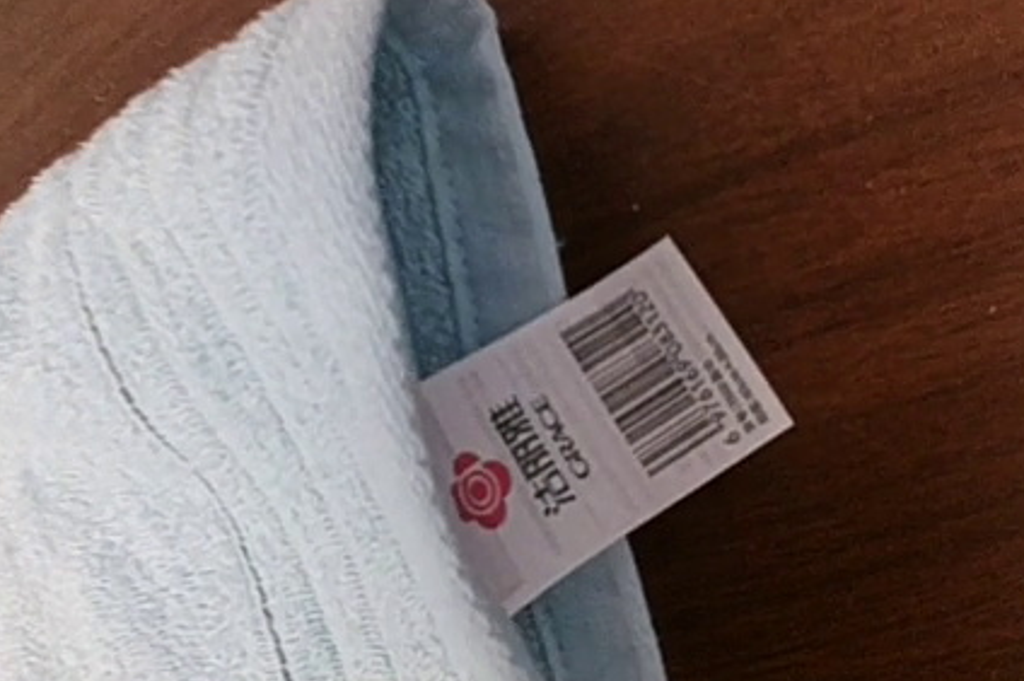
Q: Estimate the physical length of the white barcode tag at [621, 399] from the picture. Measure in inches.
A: 1.6 inches
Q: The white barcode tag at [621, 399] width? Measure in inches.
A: 1.1 inches
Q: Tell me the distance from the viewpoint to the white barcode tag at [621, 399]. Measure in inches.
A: 4.0 inches
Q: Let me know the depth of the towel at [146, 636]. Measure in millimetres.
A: 135 millimetres
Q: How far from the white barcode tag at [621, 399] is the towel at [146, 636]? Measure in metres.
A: 0.104 metres
